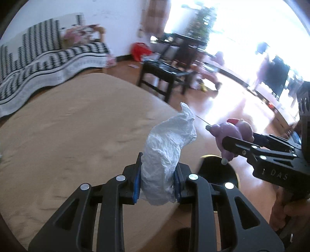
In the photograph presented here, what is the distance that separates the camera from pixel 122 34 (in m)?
1.47

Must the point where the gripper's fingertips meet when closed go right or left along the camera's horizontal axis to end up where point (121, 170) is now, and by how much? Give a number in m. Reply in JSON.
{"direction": "left", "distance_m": 0.056}

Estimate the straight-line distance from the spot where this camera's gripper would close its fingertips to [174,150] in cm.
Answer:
4.0

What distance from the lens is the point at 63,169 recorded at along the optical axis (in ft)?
0.51

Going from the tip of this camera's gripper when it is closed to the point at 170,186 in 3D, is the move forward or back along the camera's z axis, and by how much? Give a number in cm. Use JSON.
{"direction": "back", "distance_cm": 4.6}

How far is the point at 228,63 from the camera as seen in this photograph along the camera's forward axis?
92.27 inches

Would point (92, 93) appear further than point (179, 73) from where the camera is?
No

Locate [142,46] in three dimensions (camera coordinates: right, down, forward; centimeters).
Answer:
(-24.6, -143.4, 179.4)

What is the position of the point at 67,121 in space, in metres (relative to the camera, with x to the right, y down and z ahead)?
(-0.210, -0.010, 0.227)

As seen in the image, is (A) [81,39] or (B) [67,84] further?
(A) [81,39]

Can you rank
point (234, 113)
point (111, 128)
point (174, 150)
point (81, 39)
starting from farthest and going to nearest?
1. point (234, 113)
2. point (81, 39)
3. point (111, 128)
4. point (174, 150)

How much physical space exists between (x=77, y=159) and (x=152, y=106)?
0.717ft

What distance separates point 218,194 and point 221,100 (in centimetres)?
165.9

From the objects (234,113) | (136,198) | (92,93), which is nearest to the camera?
(136,198)

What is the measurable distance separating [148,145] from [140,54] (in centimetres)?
218.6

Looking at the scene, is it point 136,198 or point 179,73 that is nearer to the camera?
point 136,198

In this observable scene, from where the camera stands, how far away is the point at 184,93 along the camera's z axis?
50.21 inches

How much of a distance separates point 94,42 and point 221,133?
3.792 ft

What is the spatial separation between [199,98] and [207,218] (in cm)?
140.4

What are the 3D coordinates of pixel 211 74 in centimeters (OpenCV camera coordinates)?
(78.0, -71.7, 143.1)

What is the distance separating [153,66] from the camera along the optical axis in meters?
1.03

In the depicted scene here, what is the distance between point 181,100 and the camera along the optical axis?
120.1 centimetres

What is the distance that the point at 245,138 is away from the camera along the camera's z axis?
0.451ft

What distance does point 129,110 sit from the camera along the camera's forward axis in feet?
0.94

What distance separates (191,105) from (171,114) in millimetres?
946

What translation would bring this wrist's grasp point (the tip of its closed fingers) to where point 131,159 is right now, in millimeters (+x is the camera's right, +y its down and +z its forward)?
(-42, 24, 68)

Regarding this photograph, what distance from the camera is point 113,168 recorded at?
0.18 meters
